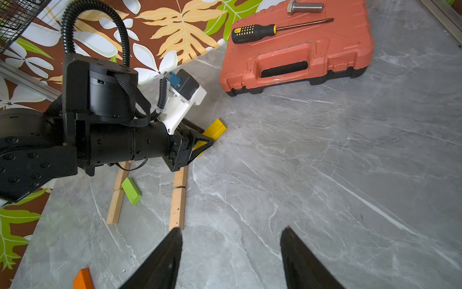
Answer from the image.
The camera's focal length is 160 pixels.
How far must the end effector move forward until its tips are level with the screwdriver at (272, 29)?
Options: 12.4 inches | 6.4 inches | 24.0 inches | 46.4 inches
12.4 inches
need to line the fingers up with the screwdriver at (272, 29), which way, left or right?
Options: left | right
right
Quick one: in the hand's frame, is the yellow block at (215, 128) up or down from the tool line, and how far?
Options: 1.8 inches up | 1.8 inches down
1.8 inches down
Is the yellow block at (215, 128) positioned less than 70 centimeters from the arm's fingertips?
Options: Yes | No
Yes
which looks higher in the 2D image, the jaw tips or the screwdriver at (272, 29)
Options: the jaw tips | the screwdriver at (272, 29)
the screwdriver at (272, 29)
